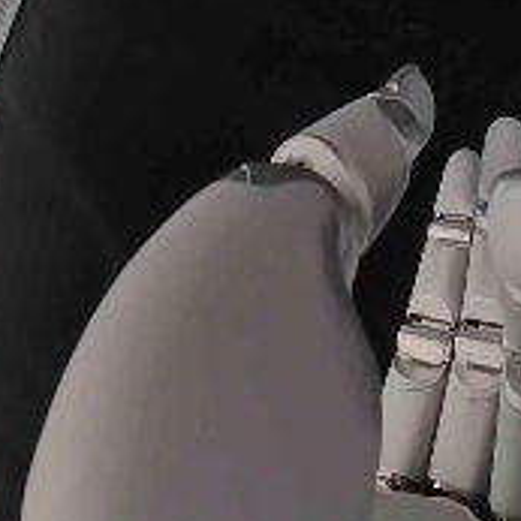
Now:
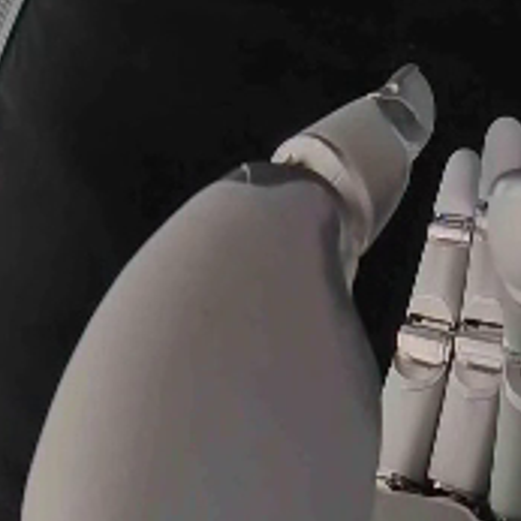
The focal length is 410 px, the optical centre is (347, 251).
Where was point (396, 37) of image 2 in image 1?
[395, 19]
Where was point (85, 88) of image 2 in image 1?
[86, 82]
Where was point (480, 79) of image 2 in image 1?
[481, 62]
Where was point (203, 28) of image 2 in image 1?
[202, 18]
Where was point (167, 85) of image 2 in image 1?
[167, 76]
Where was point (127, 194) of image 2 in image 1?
[130, 185]
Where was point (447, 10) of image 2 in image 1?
out of view
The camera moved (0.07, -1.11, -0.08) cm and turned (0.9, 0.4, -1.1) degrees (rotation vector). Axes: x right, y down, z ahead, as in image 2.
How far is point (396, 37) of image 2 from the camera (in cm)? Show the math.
Same point in image 1: (395, 19)
Lens distortion: too large to triangulate
Depth by eye ≈ 59.2 cm
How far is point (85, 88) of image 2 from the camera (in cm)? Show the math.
Same point in image 1: (86, 82)
Lens distortion: too large to triangulate
Depth by eye ≈ 78.2 cm
